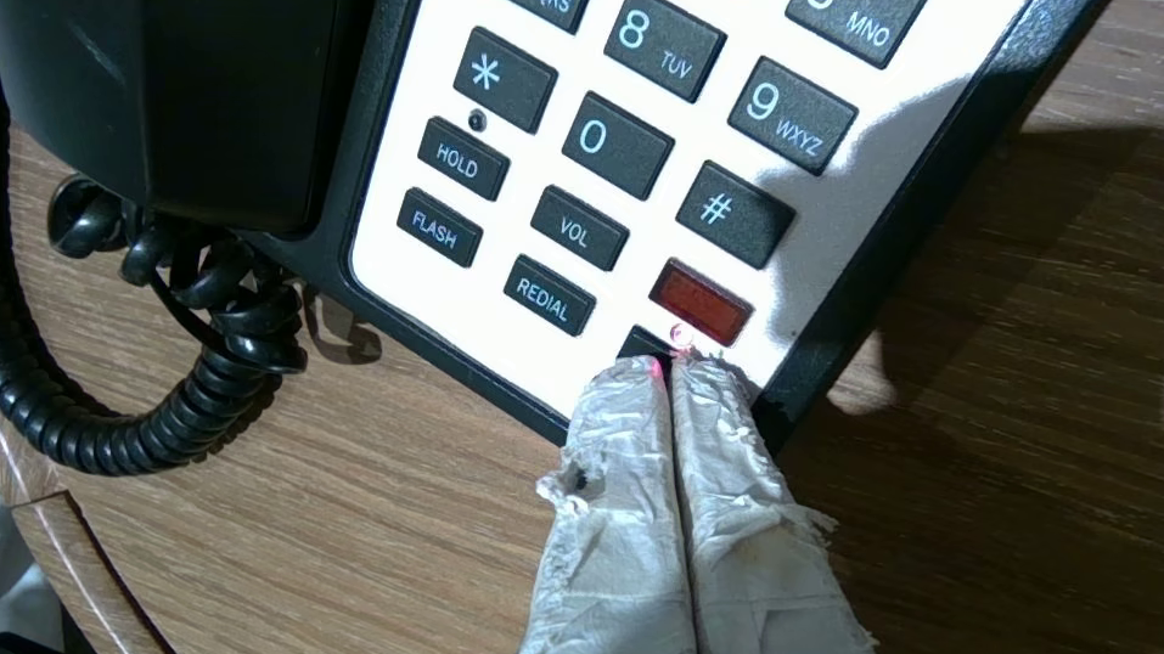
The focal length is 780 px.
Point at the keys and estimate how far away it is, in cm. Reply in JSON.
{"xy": [612, 148], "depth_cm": 10.8}
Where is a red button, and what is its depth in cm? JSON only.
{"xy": [702, 304], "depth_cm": 11.3}
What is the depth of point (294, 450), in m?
0.178
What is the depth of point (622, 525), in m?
0.090
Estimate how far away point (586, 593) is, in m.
0.083
